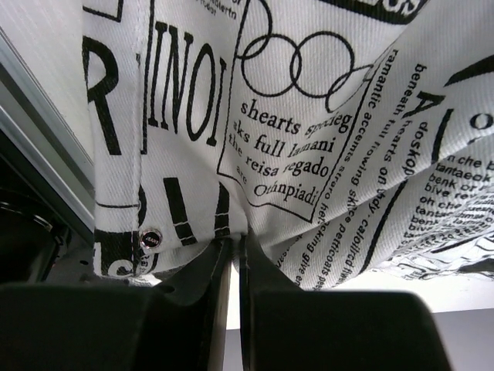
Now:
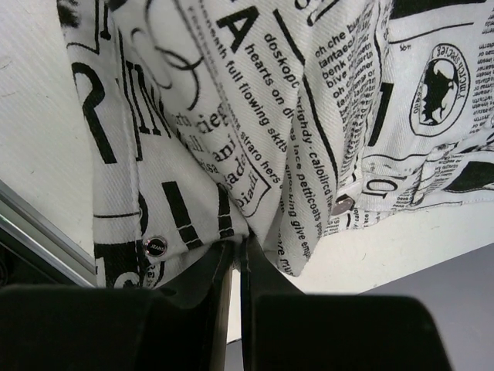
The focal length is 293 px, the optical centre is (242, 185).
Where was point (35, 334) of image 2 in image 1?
on the gripper
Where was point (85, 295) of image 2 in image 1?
on the gripper
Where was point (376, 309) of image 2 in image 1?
on the gripper
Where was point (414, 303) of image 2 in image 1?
on the gripper
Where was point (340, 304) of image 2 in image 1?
on the gripper
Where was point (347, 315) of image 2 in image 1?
on the gripper
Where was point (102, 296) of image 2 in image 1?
on the gripper
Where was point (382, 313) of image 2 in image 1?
on the gripper
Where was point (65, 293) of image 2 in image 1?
on the gripper
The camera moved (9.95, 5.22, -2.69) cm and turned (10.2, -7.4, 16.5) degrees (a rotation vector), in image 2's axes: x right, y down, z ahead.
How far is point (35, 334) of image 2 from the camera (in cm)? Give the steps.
Match in image 1: it moves with the camera, so can't triangulate
Depth by eye: about 2.6 cm
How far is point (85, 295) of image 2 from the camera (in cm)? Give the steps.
Match in image 1: it moves with the camera, so can't triangulate
Depth by eye: about 3.0 cm
